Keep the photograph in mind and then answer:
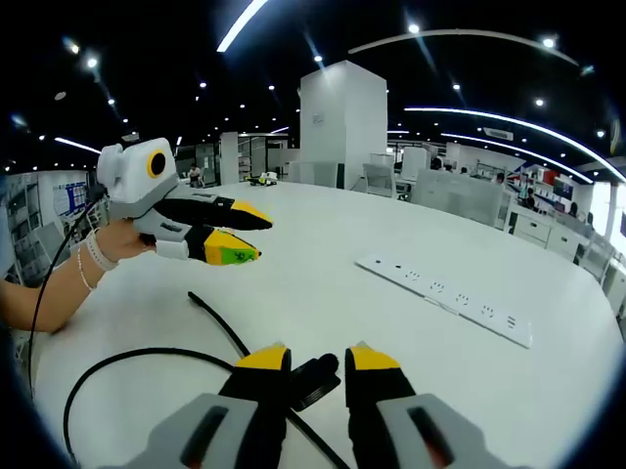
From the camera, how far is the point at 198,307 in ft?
0.712

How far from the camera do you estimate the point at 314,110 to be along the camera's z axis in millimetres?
2709

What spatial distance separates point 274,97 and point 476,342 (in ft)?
16.746

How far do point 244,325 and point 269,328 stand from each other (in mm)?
28

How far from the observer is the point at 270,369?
81 mm

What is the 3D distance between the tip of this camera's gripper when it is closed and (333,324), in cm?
8.0

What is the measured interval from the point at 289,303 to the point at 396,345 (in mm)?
130

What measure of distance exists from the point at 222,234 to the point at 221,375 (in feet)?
0.409

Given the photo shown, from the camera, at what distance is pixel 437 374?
133 mm

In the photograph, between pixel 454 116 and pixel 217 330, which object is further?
pixel 454 116

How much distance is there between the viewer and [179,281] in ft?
0.867

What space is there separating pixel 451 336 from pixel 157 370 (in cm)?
29.7

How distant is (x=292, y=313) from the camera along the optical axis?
0.723 ft

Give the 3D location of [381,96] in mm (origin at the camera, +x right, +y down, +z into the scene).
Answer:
(1108, -2553, 2596)

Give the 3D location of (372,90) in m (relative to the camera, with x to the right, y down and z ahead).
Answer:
(0.892, -2.503, 2.432)

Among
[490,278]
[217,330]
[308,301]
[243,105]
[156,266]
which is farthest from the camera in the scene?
[243,105]

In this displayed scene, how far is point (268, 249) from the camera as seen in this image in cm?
37.4

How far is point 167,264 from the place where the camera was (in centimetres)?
31.3

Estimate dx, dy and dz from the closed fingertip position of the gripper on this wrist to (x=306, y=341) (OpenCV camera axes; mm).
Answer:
(-20, 32, 55)

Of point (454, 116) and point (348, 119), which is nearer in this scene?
point (348, 119)

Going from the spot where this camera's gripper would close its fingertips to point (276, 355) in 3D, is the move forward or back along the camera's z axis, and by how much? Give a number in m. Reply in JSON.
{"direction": "back", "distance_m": 0.034}

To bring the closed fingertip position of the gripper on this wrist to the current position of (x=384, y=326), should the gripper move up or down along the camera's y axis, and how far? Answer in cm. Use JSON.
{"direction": "down", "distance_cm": 2.6}

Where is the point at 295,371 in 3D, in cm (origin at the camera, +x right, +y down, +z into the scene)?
(-1.6, 10.2, 14.9)

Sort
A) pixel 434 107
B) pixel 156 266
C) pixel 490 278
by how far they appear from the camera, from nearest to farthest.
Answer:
pixel 490 278 → pixel 156 266 → pixel 434 107

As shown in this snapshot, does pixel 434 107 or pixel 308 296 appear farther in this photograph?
pixel 434 107

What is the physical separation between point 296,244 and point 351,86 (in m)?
2.960

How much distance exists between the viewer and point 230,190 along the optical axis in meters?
1.231
